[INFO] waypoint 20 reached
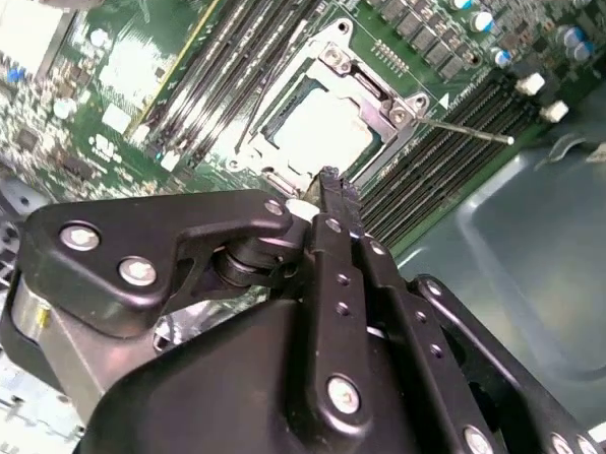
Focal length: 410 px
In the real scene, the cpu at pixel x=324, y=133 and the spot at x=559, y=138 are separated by 12.3 centimetres, point to point.
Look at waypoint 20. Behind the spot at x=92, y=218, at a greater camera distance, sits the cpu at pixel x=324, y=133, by 14.2 centimetres.
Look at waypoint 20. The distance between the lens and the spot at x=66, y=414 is 22.9 centimetres.
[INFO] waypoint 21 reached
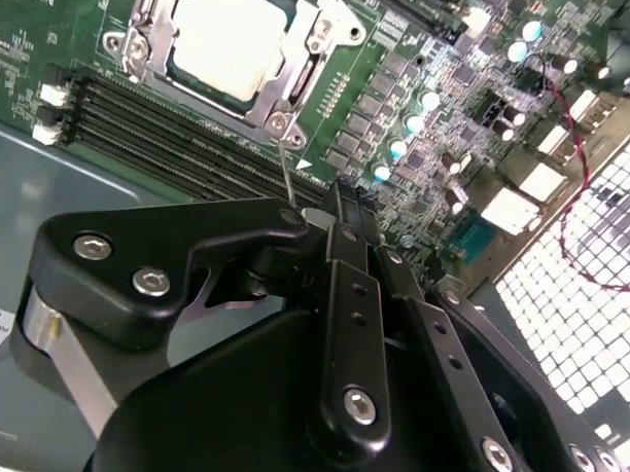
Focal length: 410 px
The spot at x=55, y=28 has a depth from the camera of 18.1 centimetres.
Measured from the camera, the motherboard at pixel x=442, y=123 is 19.9 centimetres away.
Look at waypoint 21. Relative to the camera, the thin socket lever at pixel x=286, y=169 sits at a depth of 21.0 centimetres.
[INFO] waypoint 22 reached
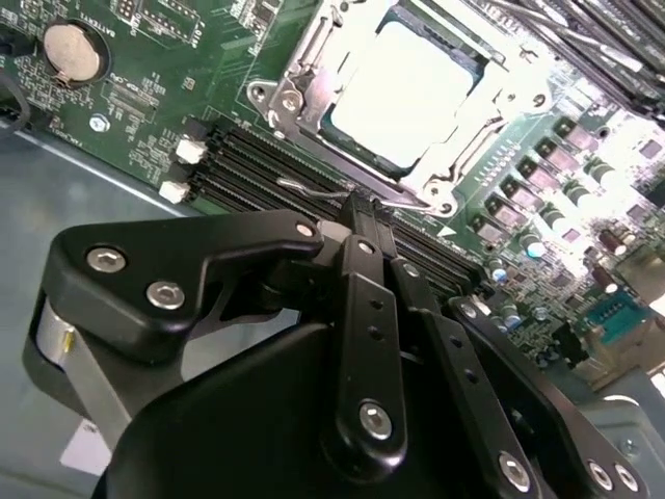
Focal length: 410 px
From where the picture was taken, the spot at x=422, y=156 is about 16.7 centimetres away.
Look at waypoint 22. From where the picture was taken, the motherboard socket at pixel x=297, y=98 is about 15.7 centimetres away.
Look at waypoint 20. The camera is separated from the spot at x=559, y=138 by 21.1 centimetres.
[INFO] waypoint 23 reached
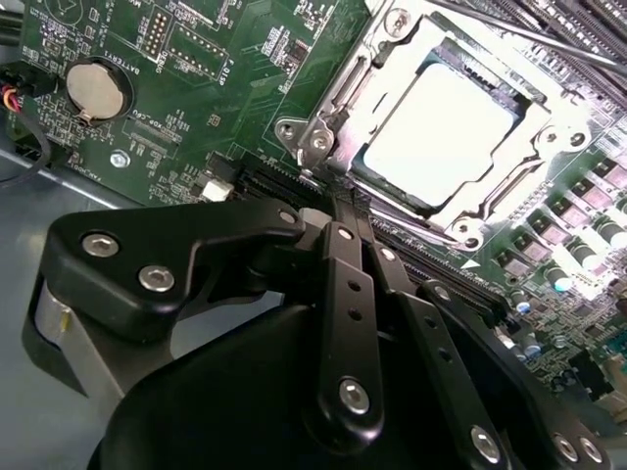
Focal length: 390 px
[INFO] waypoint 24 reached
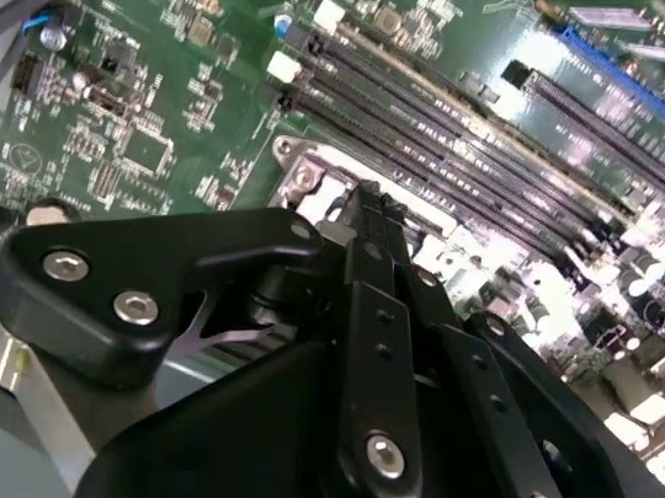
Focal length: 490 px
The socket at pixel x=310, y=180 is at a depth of 18.7 centimetres.
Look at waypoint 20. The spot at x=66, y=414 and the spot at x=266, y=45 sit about 23.4 centimetres from each other.
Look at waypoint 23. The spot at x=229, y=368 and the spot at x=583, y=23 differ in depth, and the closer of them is the spot at x=229, y=368.
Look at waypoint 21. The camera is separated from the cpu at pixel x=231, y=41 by 17.5 centimetres.
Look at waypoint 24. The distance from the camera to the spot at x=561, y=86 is 16.9 centimetres.
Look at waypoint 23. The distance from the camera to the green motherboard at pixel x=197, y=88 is 14.1 centimetres.
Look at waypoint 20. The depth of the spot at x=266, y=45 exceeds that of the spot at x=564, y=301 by 4.4 centimetres.
